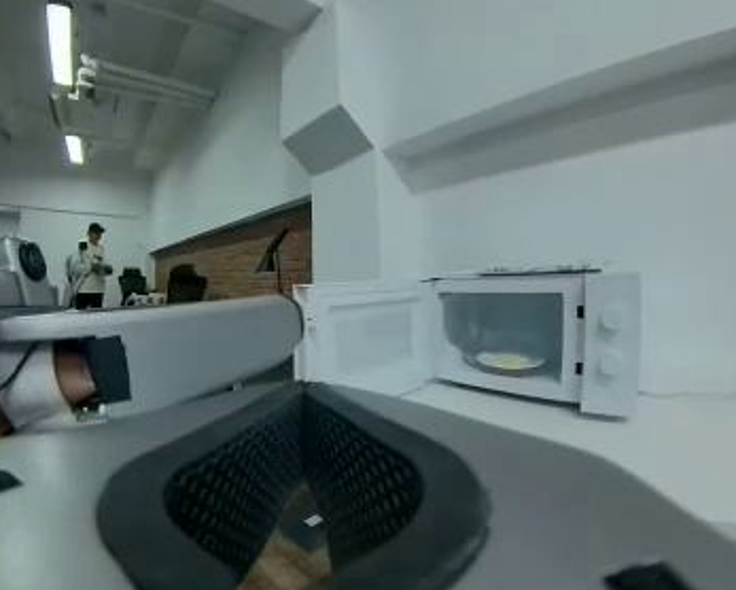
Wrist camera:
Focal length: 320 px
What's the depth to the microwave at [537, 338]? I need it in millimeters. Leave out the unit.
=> 854
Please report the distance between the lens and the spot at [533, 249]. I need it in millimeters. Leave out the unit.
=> 921
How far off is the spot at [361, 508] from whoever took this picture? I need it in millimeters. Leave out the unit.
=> 87
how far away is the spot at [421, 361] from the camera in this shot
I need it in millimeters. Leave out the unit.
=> 759
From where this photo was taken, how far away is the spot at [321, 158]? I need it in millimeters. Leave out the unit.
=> 1245
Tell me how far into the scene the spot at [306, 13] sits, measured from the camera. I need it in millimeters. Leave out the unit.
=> 1038
